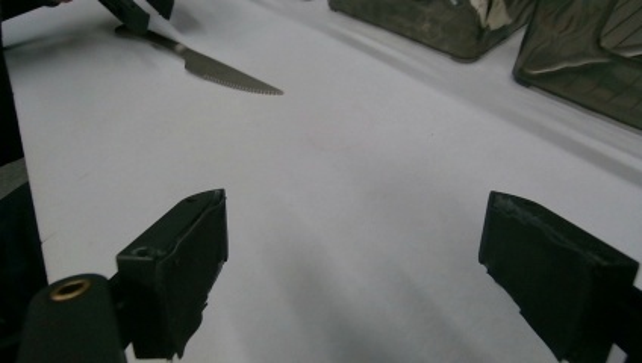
1. For this image, determine the depth of the knife at (218,74).
A) 0.254 m B) 0.474 m
A)
2. Of point (474,37) and point (536,198), is the latter farther from the camera?
A) No B) Yes
A)
3. Of point (127,327) and point (418,256), which one is farther from the camera?
A) point (418,256) B) point (127,327)
A)
4. What's the distance to point (91,235) from the camera position?
A) 0.299 m B) 0.174 m
B)
5. Camera distance of point (583,189)?
A) 0.070 m B) 0.281 m C) 0.140 m D) 0.035 m
C)
6. How far does point (333,201) lie from the point of view of this shot?
A) 0.105 m B) 0.159 m
B)
